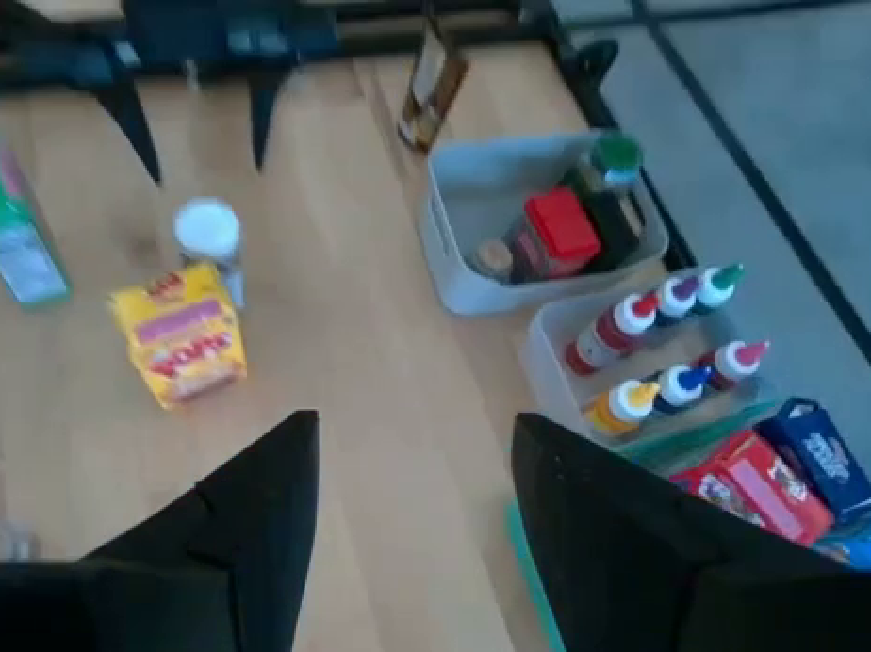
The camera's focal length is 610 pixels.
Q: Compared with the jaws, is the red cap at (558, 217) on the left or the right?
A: right
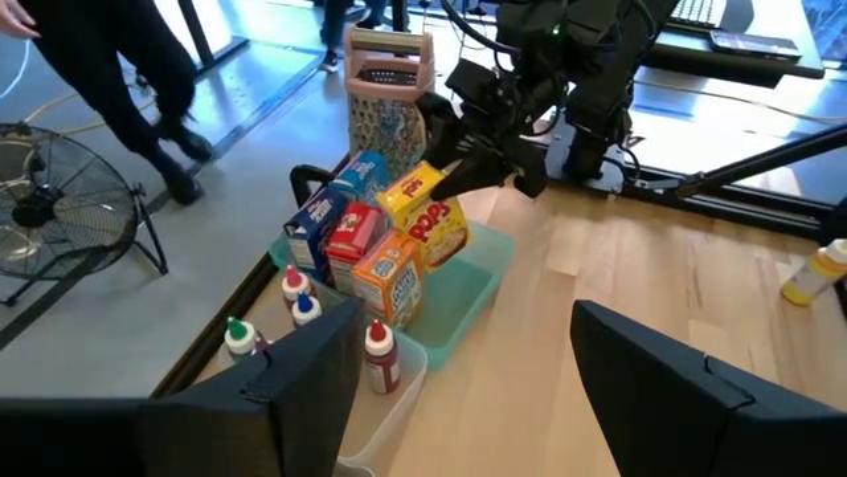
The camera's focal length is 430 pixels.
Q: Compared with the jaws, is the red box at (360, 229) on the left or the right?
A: left
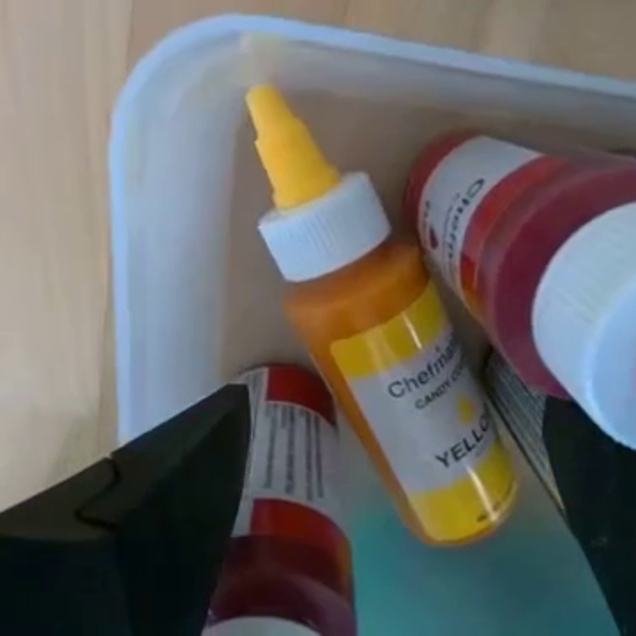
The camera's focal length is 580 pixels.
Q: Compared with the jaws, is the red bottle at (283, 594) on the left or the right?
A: left
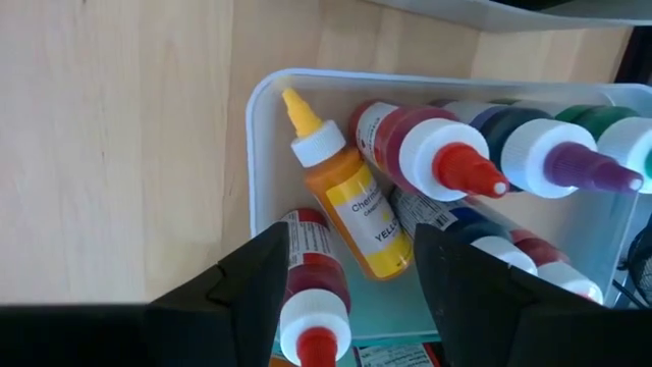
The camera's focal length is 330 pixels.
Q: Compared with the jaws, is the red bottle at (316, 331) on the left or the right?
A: left
